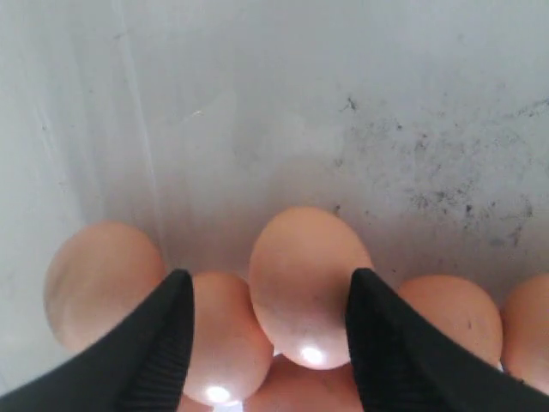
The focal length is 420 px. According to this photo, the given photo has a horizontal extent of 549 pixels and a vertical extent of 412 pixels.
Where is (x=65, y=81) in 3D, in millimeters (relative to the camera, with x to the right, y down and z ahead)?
(-70, -36, 144)

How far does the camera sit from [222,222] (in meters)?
0.164

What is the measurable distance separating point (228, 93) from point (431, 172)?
7.3 cm

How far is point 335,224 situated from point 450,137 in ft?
0.154

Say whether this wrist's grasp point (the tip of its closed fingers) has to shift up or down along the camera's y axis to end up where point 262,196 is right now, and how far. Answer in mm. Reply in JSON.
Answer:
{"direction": "up", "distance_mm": 29}

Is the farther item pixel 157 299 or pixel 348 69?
pixel 348 69

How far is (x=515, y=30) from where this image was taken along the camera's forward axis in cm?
12.1

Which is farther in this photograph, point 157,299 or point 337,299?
point 337,299

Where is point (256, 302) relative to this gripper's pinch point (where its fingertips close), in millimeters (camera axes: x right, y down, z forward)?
(-5, 6, 22)

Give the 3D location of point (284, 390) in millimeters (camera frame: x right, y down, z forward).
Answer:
(4, 78, 165)

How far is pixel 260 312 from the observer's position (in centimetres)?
14.1

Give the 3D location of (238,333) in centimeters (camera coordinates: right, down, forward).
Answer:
(-1.2, 5.0, 14.6)

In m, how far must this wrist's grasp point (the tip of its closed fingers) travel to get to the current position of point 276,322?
0.020

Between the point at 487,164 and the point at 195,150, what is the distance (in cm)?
9.9

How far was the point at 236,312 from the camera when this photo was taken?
147 mm

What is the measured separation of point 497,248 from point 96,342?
5.42 inches

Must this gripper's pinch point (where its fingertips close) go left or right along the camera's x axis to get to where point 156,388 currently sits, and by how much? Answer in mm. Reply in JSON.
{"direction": "left", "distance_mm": 24}

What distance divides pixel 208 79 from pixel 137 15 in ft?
0.091

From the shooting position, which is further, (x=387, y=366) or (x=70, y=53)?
(x=70, y=53)

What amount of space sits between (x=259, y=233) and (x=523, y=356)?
0.098 meters

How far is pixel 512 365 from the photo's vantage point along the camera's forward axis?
14.3 cm

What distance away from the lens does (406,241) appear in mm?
159

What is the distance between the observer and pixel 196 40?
0.132m

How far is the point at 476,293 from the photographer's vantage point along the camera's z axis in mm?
141

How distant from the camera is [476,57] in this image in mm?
126
